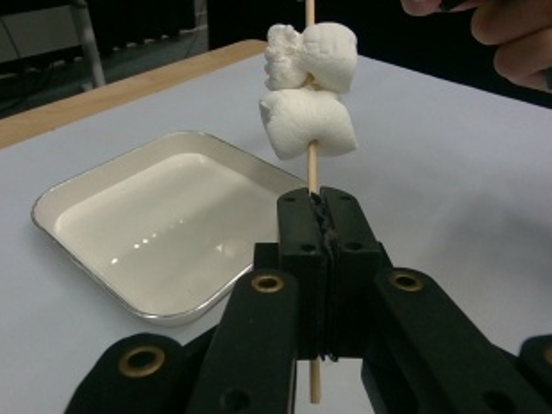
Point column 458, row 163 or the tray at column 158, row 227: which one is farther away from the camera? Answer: Point column 458, row 163.
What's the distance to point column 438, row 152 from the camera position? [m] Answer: 0.364 meters.
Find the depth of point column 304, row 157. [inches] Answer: 13.5 inches.
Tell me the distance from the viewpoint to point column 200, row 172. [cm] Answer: 32.0 centimeters.
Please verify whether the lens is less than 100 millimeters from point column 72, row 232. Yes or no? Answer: No.
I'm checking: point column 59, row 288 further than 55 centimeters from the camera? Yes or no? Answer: No.
